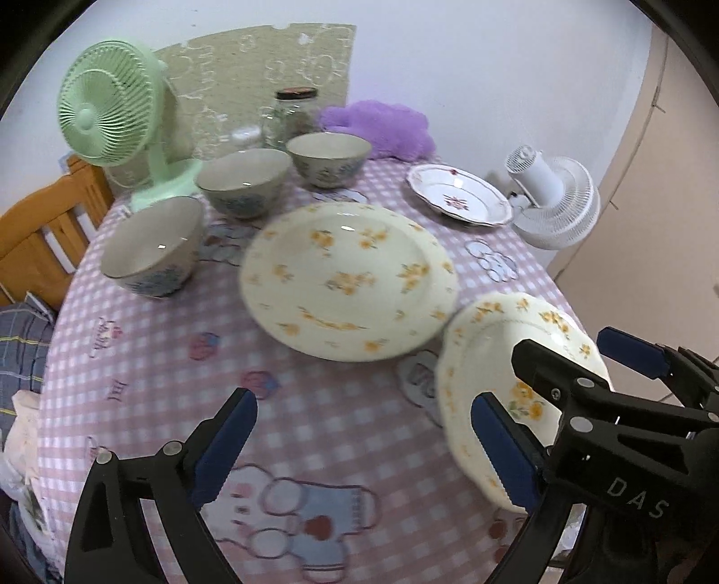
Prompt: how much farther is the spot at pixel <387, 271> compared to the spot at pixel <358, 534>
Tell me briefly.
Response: About 5.4 in.

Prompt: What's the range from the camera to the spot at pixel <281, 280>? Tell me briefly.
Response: About 10.0 in.

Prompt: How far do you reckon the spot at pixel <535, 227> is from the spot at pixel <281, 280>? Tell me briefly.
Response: approx 25.1 in

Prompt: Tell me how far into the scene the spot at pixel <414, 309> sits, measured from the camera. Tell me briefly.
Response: Looks like 9.3 in.

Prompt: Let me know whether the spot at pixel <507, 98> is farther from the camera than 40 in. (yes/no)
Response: no

